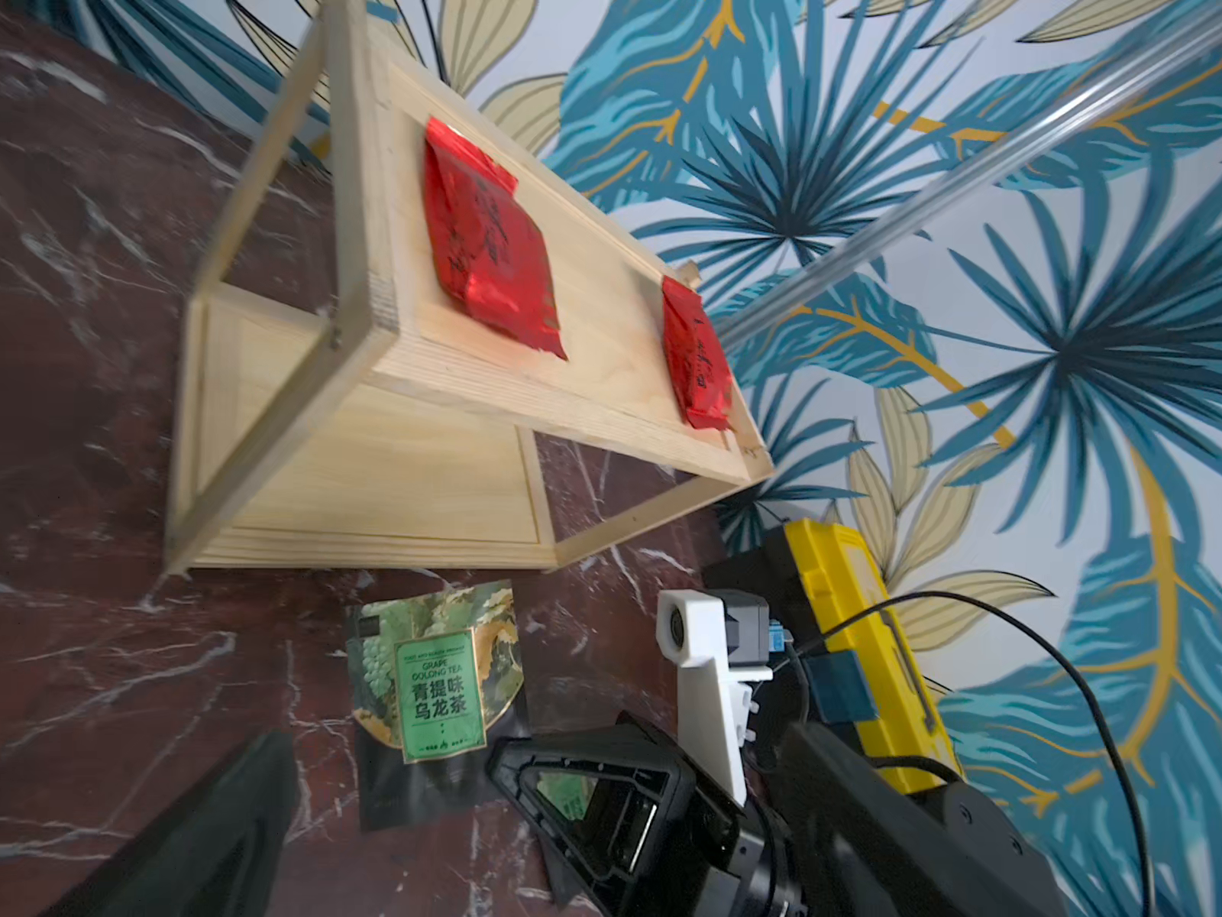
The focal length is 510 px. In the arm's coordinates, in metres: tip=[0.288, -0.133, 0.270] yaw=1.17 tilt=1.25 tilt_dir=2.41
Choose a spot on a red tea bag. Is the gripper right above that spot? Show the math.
Red tea bag: at (489, 246)
Spot straight below the gripper: (150, 819)
Offset right in the picture ≈ -0.007 m (measured parallel to the ground, though from here the point appears right of the landing spot)
Offset up in the picture ≈ 0.167 m
Picture right, in the arm's axes = (cos(yaw), sin(yaw)) = (cos(1.17), sin(1.17)) = (0.390, 0.921)
Picture up, in the arm's axes = (-sin(yaw), cos(yaw)) = (-0.921, 0.390)
Move = offset right × picture right + offset up × picture up = -0.007 × (0.390, 0.921) + 0.167 × (-0.921, 0.390) = (-0.157, 0.059) m
Target = tip + move = (0.288, -0.133) + (-0.157, 0.059) = (0.131, -0.074) m
Length of the move = √((-0.157)² + 0.059²) = 0.168 m
Lined up (within 0.02 m)? 0.168 ≥ 0.02, so no
